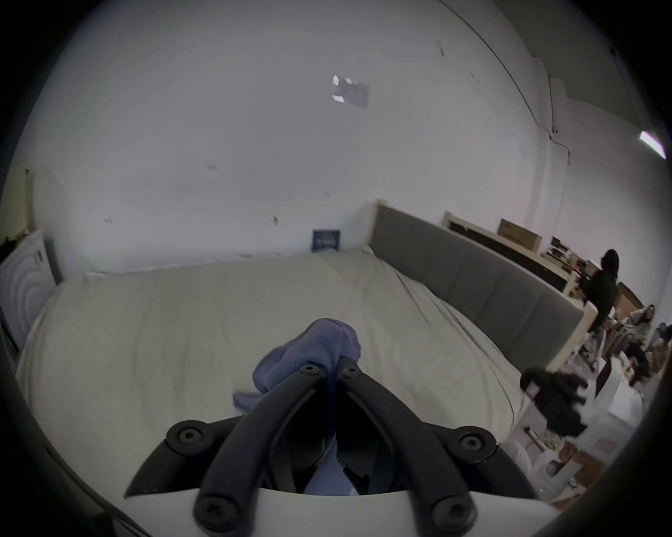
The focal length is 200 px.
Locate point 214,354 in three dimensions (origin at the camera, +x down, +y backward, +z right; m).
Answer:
(0.222, -0.429, -0.320)

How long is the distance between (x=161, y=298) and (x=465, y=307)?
1152 millimetres

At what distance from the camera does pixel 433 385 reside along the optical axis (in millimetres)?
437

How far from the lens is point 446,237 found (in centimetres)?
73.3

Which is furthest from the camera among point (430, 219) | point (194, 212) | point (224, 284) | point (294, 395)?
point (430, 219)

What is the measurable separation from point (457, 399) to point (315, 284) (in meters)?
0.656

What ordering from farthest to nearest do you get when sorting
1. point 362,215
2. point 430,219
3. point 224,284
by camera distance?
point 430,219, point 362,215, point 224,284

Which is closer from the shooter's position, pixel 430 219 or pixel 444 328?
pixel 444 328

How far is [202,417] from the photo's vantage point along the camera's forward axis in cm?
27.5

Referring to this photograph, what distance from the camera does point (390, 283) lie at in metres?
0.873

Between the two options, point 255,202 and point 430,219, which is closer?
point 255,202

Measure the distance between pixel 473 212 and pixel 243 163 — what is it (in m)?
2.131

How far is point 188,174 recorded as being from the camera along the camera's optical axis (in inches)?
27.65

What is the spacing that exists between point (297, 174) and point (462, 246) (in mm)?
845

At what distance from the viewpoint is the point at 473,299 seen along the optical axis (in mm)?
620

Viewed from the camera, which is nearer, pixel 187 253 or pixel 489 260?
pixel 489 260

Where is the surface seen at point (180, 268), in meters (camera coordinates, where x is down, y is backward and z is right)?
(-0.004, -0.762, -0.745)

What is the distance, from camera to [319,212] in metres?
1.100

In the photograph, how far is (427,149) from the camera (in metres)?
1.182

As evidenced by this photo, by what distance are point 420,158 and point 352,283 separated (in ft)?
3.472

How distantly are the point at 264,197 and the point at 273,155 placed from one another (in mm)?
223

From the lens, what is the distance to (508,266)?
50.5 centimetres

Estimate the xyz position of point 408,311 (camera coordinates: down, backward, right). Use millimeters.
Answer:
(157, -701, 267)
